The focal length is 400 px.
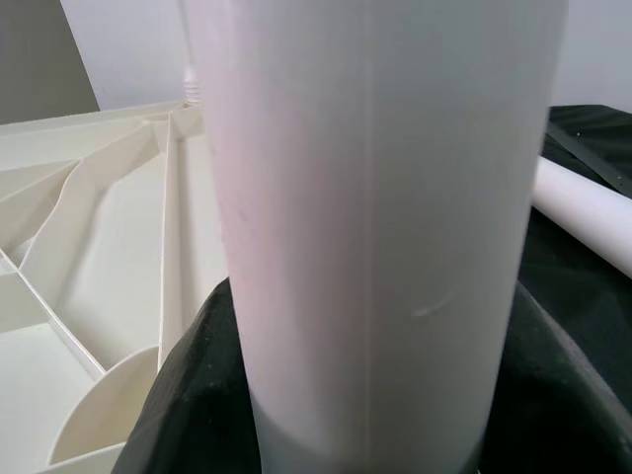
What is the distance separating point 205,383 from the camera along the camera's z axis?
5.7 centimetres

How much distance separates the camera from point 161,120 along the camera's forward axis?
0.41 metres

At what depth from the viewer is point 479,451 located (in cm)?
6.2

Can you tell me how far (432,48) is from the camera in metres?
0.04

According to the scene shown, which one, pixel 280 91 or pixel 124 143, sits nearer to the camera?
pixel 280 91

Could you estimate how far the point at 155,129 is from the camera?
1.322 feet

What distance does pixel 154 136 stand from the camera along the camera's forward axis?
1.319 ft

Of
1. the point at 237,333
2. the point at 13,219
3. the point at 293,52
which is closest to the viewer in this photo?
the point at 293,52

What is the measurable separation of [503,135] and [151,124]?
0.42 metres

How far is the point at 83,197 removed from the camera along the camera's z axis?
310 mm

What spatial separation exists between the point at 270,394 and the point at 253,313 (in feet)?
0.04

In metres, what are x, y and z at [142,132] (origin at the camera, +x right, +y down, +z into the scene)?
(-0.174, -0.099, 0.394)

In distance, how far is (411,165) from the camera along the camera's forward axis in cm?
4.5

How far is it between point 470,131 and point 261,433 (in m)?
0.05

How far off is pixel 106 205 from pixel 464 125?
12.79 inches

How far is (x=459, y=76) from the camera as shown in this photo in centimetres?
4.1

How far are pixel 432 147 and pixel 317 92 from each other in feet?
0.05

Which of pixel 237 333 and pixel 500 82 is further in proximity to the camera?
pixel 237 333

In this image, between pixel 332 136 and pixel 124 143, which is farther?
pixel 124 143

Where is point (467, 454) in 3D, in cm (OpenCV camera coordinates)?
(2.3, 3.4, 6.0)

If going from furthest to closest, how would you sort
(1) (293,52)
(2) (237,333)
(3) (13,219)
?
(3) (13,219) → (2) (237,333) → (1) (293,52)

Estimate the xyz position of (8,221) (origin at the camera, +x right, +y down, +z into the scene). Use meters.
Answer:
(-0.217, -0.007, 0.278)

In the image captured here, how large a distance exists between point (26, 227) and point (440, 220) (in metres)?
0.32
